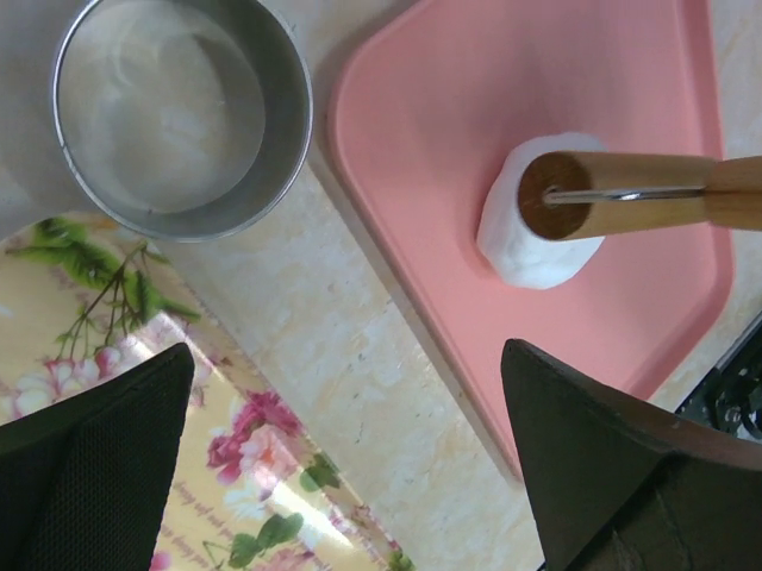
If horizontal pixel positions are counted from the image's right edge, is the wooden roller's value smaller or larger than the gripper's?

Smaller

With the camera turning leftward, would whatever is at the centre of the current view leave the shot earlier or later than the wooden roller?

Later

